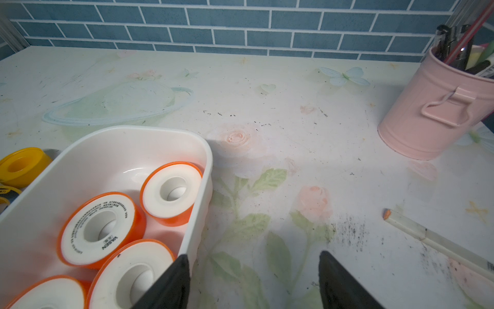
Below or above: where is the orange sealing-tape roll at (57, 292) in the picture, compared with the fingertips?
In the picture, the orange sealing-tape roll at (57, 292) is below the fingertips.
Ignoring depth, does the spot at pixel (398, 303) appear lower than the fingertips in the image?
Yes.
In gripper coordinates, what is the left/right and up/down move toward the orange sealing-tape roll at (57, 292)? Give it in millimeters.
To center the orange sealing-tape roll at (57, 292) on the tool axis, the gripper moves 165 millimeters to the left and 72 millimeters down.
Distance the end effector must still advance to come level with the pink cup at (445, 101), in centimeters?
Looks like 15.0 centimeters.
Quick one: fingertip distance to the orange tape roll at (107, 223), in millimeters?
192 millimeters in a straight line.
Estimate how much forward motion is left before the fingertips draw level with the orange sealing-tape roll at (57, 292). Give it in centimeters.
The orange sealing-tape roll at (57, 292) is 2.2 centimeters ahead.
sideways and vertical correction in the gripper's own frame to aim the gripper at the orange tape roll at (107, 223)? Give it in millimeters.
To center the orange tape roll at (107, 223) on the tool axis, the gripper moves 163 millimeters to the left and 60 millimeters down.
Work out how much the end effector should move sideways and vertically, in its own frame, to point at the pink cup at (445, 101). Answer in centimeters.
The in-plane displacement from the gripper axis to the pink cup at (445, 101) amounts to 22.8 centimeters to the right and 5.5 centimeters up.
